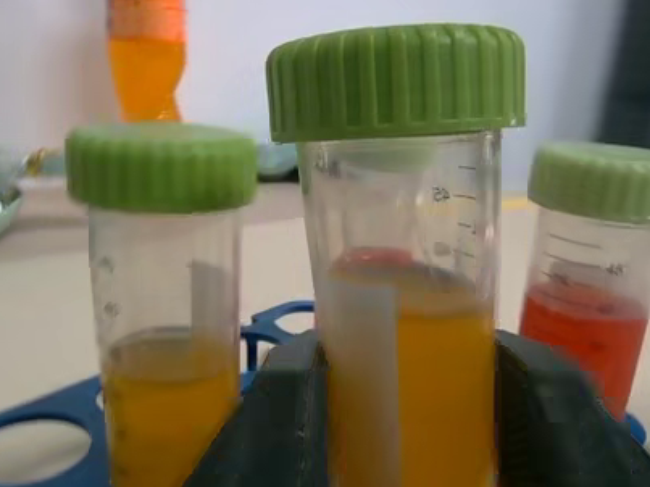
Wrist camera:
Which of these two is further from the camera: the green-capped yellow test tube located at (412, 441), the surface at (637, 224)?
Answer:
I'd go with the surface at (637, 224).
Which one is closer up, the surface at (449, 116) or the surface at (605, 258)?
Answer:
Should be the surface at (449, 116).
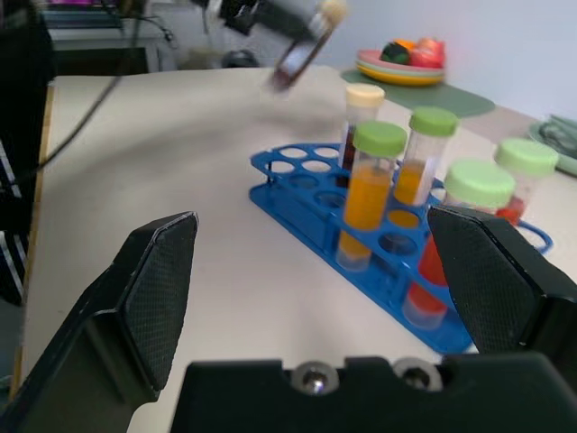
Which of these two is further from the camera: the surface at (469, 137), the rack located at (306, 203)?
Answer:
I'd go with the surface at (469, 137).
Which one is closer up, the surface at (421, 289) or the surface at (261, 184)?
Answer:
Should be the surface at (421, 289).
